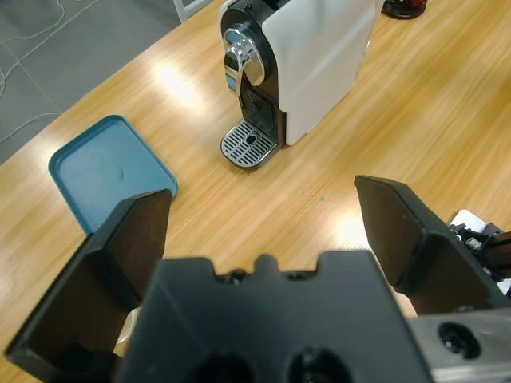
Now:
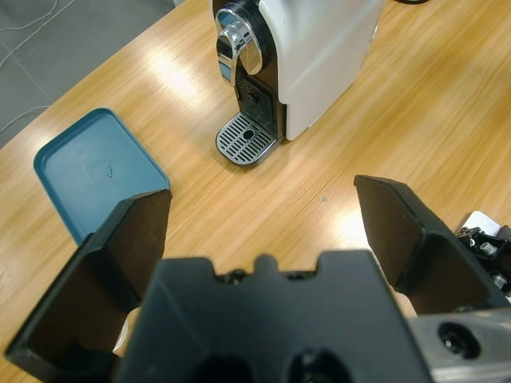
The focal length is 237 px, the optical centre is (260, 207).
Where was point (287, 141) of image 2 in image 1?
[287, 146]
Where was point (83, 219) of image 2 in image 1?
[95, 217]
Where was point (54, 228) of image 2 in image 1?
[68, 226]
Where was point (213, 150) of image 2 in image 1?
[218, 153]
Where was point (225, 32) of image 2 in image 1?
[232, 49]
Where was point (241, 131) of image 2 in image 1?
[244, 136]
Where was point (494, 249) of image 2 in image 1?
[479, 243]
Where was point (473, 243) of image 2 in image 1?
[459, 239]
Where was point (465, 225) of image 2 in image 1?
[452, 222]
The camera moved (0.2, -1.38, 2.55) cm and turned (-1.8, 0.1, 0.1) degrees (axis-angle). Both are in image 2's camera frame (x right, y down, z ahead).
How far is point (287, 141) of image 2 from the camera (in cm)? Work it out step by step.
Match in image 1: (287, 146)
Lens distortion: small
With the camera's turn undone = (287, 146) rotated by (1.8, -0.1, -0.1) degrees = (287, 138)
Parallax in y = 138 - 141 = -3 px, too small to triangulate
Depth ≈ 39.8 cm
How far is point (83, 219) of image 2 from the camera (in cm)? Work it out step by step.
Match in image 1: (95, 217)
Lens distortion: small
With the camera's turn undone = (95, 217) rotated by (1.8, -0.1, -0.1) degrees = (95, 210)
Parallax in x = 95 - 83 = 12 px
Pixels from centre = 95 - 260 = -165 px
Depth = (focal length · move right - pixels from centre · move ahead) / parallax = (237 · 0.2 - (-165) · 2.55) / 12 = (47.4 - (-420.75)) / 12 = 468.15 / 12 = 39.0 cm
